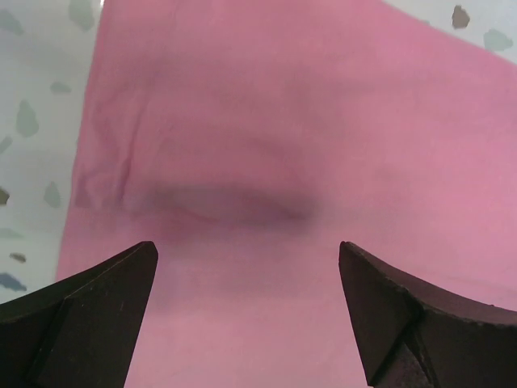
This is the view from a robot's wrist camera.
| Euclidean distance to the pink cloth seen at <338, 108> from fingertips | 84 millimeters. |
